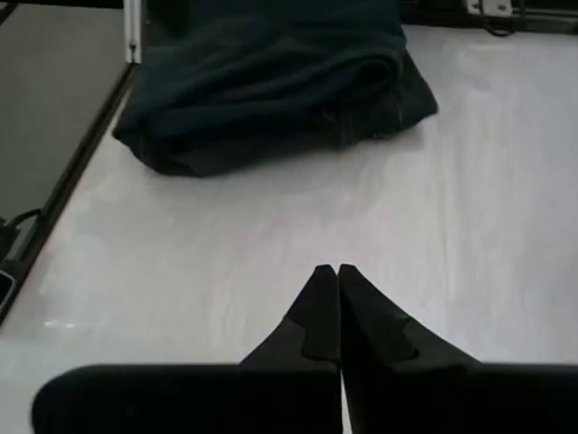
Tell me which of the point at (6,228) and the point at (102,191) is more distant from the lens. point at (102,191)
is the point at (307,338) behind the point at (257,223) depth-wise Nope.
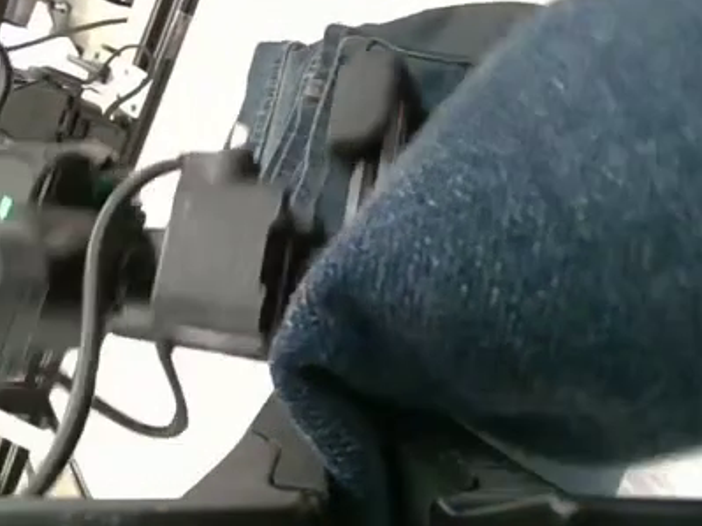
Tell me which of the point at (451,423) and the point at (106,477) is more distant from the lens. point at (106,477)
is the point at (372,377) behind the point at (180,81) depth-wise Nope.
